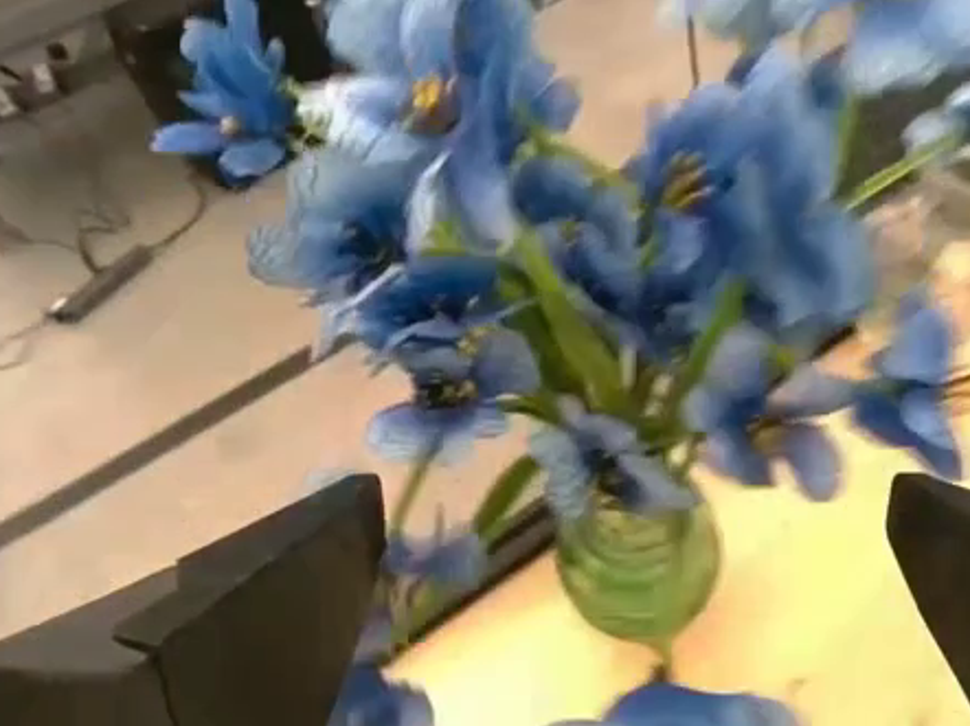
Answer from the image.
Where is the green vase seen at (637, 569) vertically relative to where my hand is pointing, in the wrist camera image? Answer: 4.3 inches down
Which side of the fingers is the blue flowers seen at (589, 279) on, and how far over? Answer: 0.2 inches left
Left or right of the gripper: the green vase seen at (637, 569)? Answer: Right
Determine the axial distance between the fingertips and the green vase seen at (637, 569). Answer: 5.9 inches
From the wrist camera's point of view, how high or low is the blue flowers seen at (589, 279) relative to the gripper's aim? Answer: 0.8 inches up
How much approach distance remains between the fingertips and the blue flowers seen at (589, 279)? Answer: 3.4 inches
